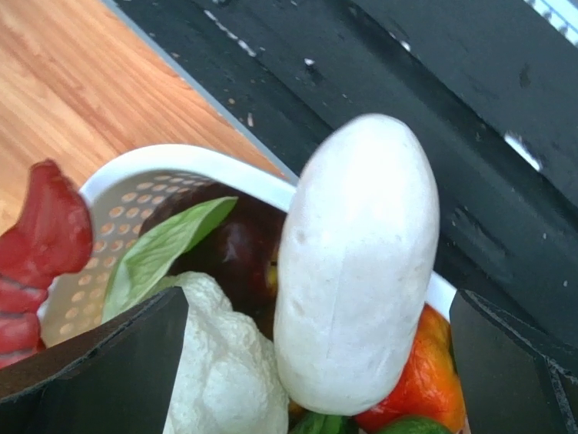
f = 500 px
1. please estimate depth for the spot at (254,0)
[cm] Answer in a sentence.
In camera coordinates, the spot at (254,0) has a depth of 29.8 cm.
2. How far away does the spot at (197,237) sit from the point where this was shot? [cm] Answer in a sentence.
By my estimate, the spot at (197,237) is 22.6 cm from the camera.
3. depth of the spot at (143,10)
[cm] Answer in a sentence.
The camera sees the spot at (143,10) at a depth of 32.8 cm.
